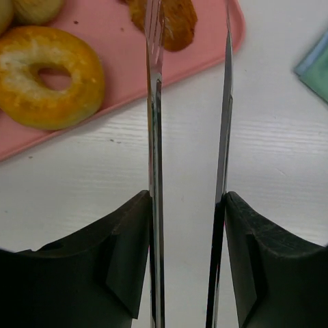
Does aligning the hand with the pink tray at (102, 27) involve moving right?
no

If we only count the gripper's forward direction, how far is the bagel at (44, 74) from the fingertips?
about 13.8 centimetres

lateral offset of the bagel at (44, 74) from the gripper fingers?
left by 13.6 centimetres

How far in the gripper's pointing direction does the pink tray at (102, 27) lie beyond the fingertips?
about 17.8 centimetres

